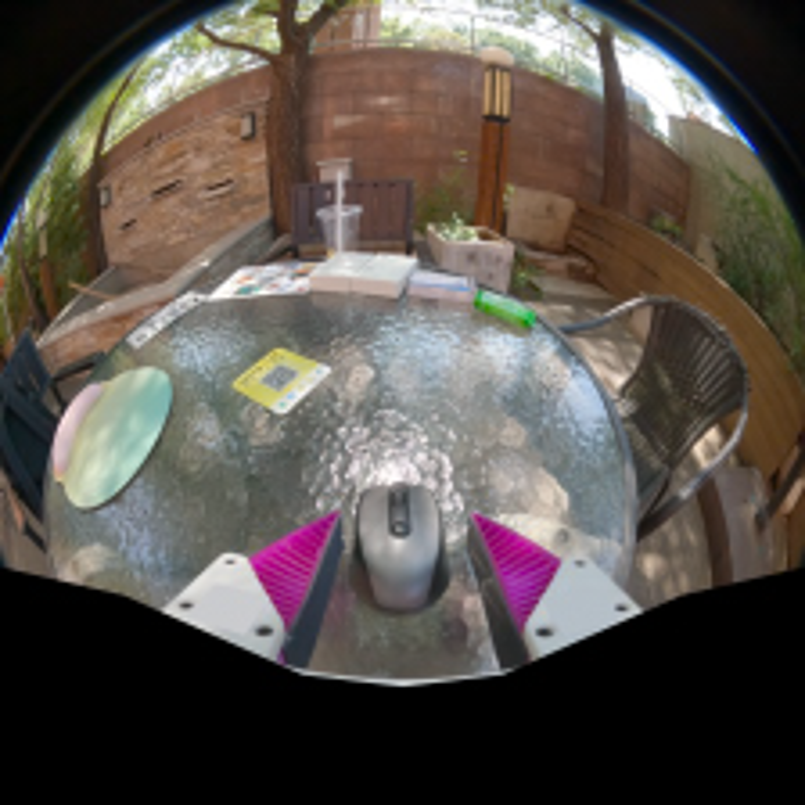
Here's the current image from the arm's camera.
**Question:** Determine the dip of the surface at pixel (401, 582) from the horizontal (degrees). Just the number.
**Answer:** 37

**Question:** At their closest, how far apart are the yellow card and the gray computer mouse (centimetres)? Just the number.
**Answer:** 14

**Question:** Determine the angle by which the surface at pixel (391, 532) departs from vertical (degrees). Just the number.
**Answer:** 77

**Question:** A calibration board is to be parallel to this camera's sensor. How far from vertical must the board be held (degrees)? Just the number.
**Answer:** 45

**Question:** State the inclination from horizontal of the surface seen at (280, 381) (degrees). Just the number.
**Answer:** 2

